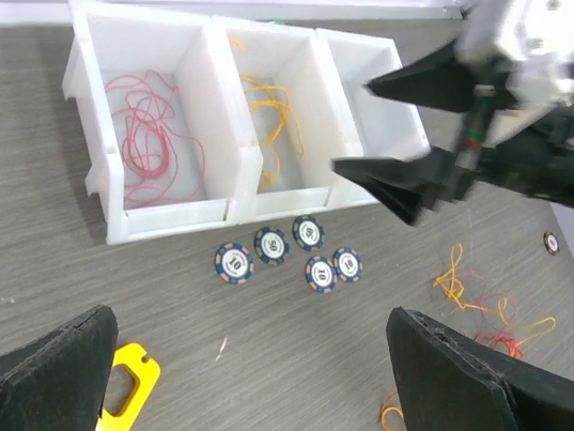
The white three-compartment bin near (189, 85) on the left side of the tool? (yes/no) yes
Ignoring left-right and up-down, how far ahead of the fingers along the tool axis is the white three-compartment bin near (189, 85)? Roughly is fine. Roughly 13 inches ahead of the tips.
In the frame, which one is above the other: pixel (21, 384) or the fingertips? In the frame, the fingertips are above pixel (21, 384).
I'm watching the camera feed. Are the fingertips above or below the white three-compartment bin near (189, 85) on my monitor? The fingertips appear below the white three-compartment bin near (189, 85) in the camera image.
